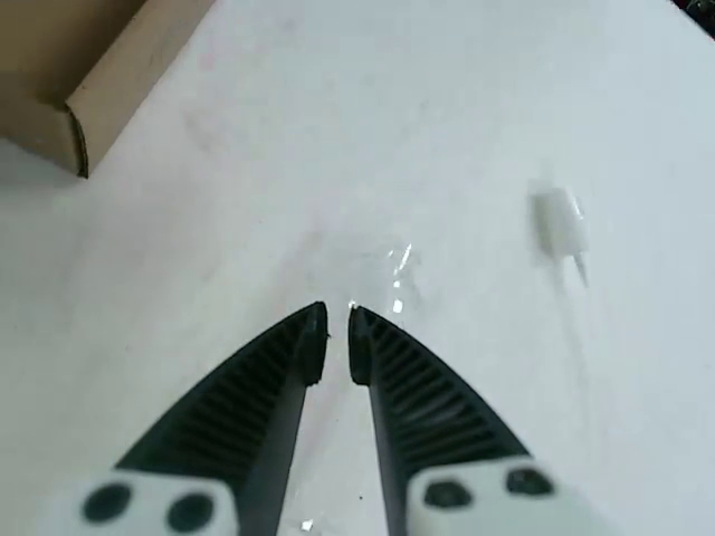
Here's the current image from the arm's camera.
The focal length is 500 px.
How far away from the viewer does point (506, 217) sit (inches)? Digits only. 10.7
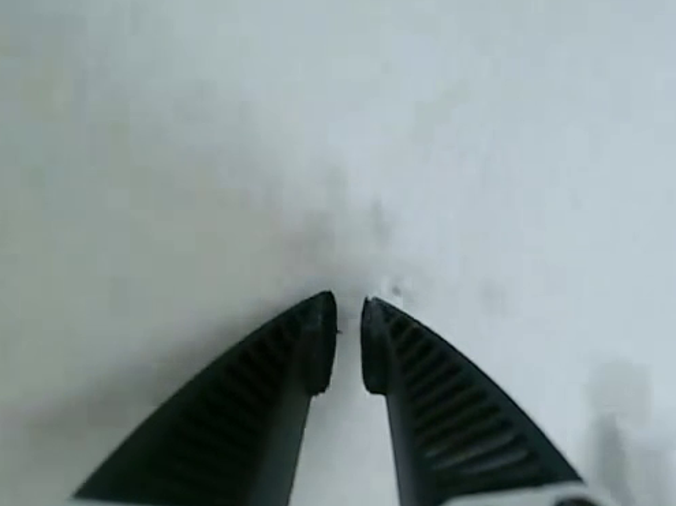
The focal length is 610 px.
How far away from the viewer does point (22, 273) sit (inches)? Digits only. 4.9
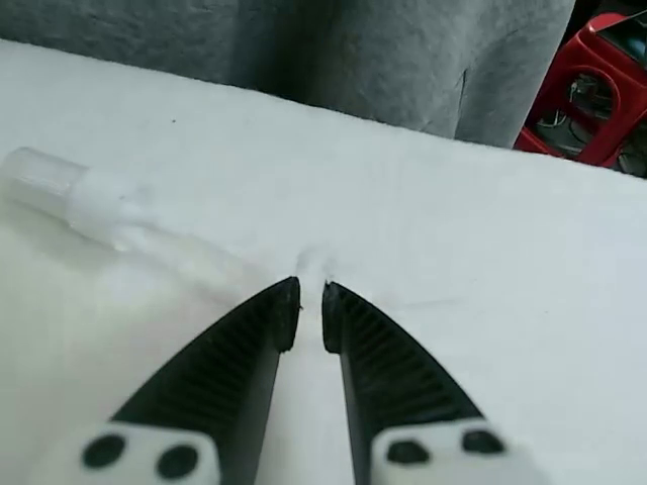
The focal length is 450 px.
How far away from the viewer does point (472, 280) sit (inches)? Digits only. 7.9
